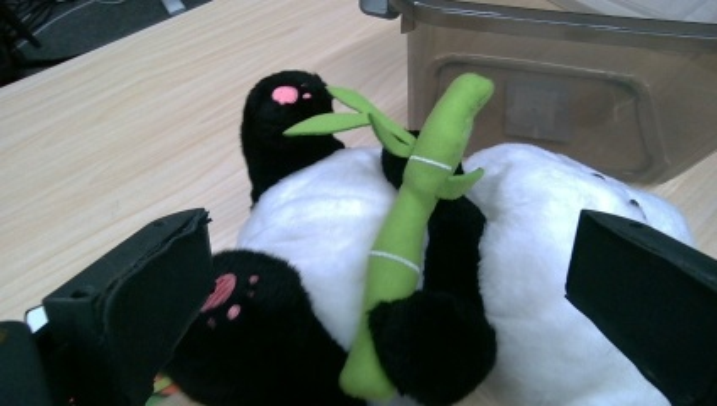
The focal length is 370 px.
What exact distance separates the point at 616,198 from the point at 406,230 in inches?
3.23

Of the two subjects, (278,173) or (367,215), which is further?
(278,173)

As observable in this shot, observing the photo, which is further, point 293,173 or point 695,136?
point 695,136

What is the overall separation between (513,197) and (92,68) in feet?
1.414

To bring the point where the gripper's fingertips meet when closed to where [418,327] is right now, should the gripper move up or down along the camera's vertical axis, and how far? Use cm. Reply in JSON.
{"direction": "down", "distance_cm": 3.4}

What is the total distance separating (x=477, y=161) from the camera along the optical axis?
0.180 metres

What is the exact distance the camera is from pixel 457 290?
0.470 feet

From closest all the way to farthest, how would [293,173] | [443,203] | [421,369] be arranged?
[421,369] → [443,203] → [293,173]

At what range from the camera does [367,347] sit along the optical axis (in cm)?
12.4

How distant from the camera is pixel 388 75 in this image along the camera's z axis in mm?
345

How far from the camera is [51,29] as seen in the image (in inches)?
60.65

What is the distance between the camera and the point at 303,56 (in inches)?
14.47

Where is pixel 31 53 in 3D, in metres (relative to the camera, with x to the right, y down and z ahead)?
(-1.307, -0.599, 1.457)

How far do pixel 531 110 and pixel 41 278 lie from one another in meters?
0.348

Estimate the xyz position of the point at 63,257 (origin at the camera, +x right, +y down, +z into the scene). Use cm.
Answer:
(-21.3, 3.9, 26.3)

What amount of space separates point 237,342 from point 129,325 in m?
0.066

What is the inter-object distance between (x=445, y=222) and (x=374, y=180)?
0.037 meters

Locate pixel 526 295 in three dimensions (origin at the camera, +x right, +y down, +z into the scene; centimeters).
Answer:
(6.1, 3.3, 13.3)

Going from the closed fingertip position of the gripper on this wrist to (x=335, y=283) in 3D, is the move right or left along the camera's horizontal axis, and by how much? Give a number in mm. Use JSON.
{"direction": "left", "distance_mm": 18}

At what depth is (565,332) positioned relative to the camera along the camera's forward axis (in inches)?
5.04

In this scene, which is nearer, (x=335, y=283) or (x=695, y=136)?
(x=335, y=283)

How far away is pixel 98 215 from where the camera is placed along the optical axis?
0.920 ft

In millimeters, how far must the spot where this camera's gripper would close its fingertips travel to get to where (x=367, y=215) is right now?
39

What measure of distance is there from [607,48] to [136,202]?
12.68 inches

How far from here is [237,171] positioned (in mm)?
295

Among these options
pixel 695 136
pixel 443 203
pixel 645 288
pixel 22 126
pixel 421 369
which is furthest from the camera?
pixel 22 126

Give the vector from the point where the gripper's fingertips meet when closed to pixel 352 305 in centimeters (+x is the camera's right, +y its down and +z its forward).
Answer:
(-1.2, 3.0, 2.2)
